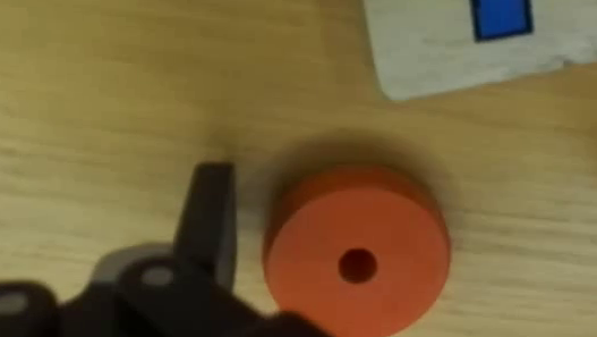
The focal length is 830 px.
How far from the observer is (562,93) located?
0.157m

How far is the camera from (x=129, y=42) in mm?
151

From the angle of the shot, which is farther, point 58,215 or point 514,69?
point 58,215

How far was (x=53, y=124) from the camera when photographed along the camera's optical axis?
0.158 metres

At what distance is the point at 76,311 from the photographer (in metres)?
0.117

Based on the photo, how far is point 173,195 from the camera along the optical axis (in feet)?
0.544

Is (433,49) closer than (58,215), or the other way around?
(433,49)

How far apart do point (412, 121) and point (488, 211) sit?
26 millimetres

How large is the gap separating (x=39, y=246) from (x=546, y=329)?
0.353 feet

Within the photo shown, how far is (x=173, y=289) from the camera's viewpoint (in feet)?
0.375

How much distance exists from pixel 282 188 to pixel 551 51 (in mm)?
57

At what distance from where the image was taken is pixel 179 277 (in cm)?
11.7

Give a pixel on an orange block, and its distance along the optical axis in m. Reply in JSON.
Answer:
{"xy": [357, 228], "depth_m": 0.160}

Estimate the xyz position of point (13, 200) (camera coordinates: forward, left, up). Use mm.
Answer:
(166, 56, -6)

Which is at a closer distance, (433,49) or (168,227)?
(433,49)

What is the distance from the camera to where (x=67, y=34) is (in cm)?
15.0

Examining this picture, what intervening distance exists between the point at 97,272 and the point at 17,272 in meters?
0.018

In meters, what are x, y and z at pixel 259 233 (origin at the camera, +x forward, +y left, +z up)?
(0.170, 0.008, -0.013)
